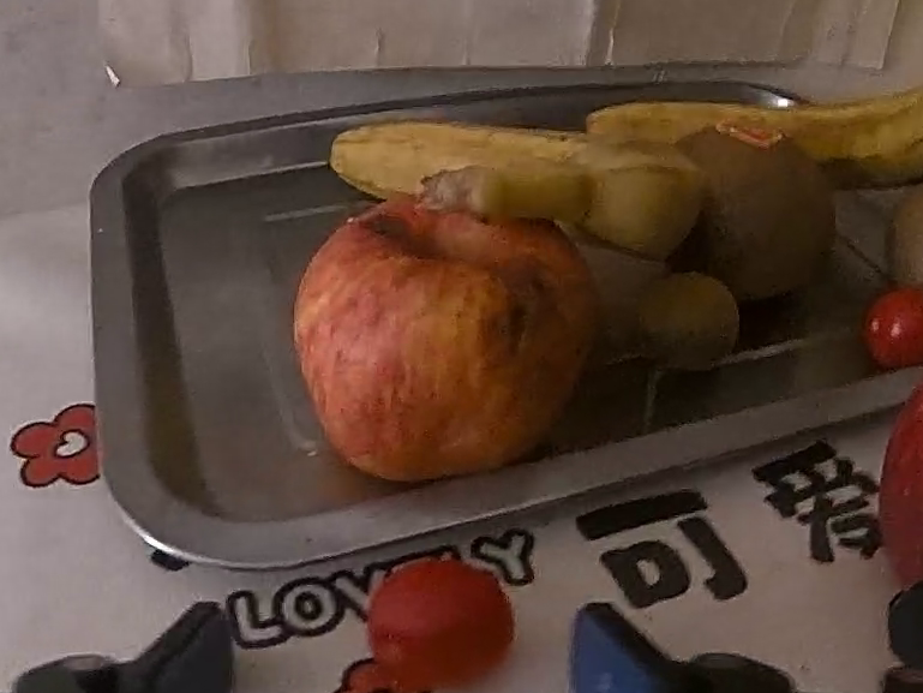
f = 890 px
1. Working up from the photo's lower edge, would the cherry tomato at pixel (437, 617) be met sooner than the red apple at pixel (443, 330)?
yes
2. If a report wrongly lists one of the red apple or the cherry tomato at pixel (437, 617) as the larger, which one does it list?
the cherry tomato
3. Which would leave more of the scene visible when the robot holds it up to its camera, the red apple or the cherry tomato at pixel (437, 617)?
the cherry tomato
